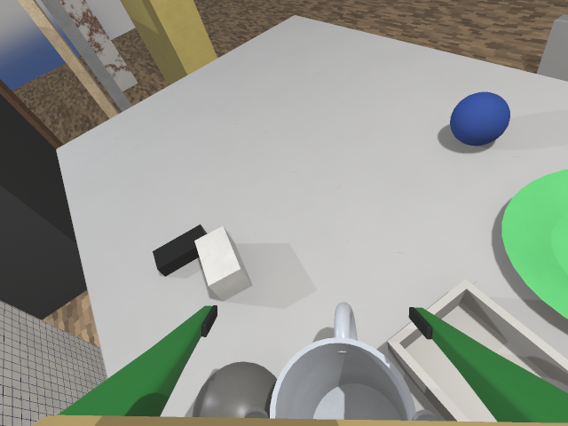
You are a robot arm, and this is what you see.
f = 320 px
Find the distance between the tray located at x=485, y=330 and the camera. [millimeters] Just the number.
248
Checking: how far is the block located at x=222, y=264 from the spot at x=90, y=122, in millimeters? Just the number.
2617
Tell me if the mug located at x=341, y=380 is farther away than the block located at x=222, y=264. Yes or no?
no
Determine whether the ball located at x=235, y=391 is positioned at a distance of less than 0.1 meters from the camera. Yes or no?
no
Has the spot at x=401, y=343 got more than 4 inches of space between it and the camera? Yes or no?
yes
